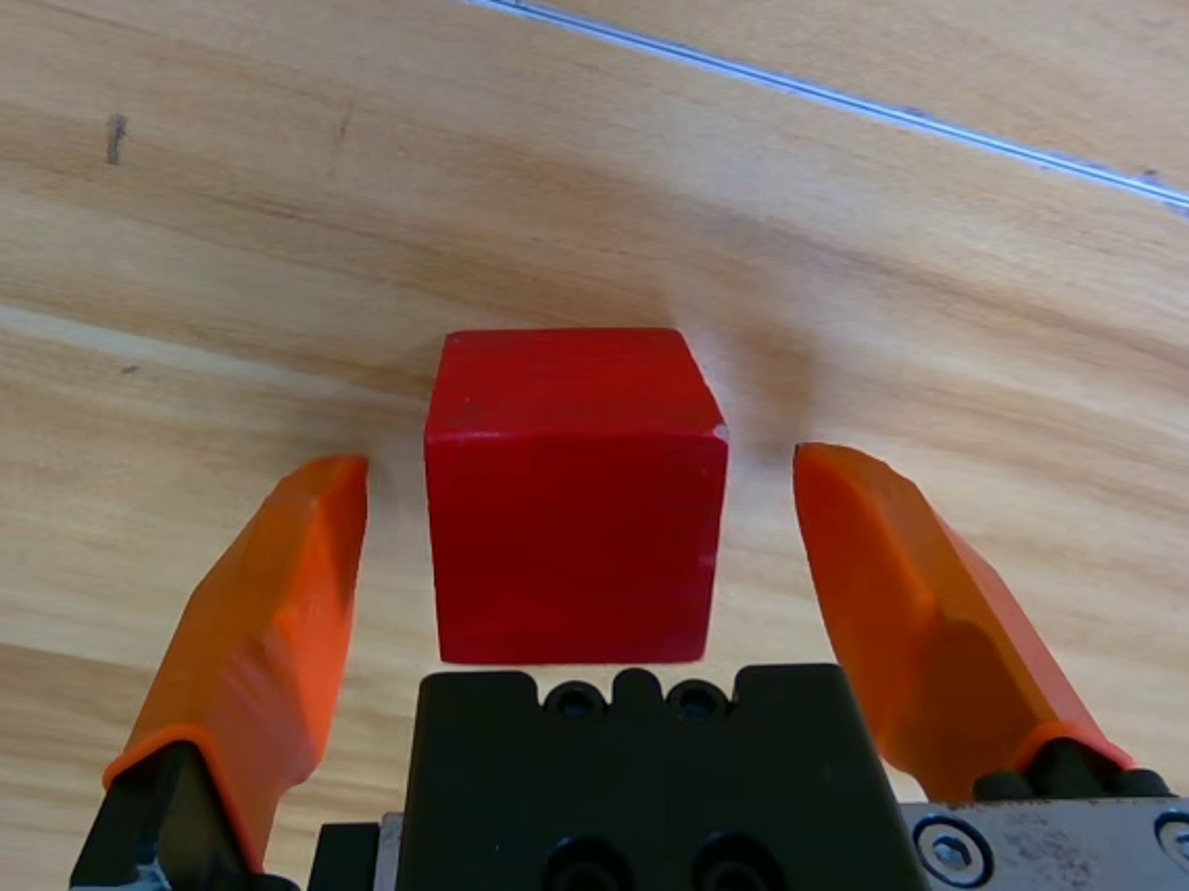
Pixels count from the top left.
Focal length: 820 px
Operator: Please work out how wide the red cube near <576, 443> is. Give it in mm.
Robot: Roughly 39 mm
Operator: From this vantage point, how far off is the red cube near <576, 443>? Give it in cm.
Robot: Roughly 10.6 cm
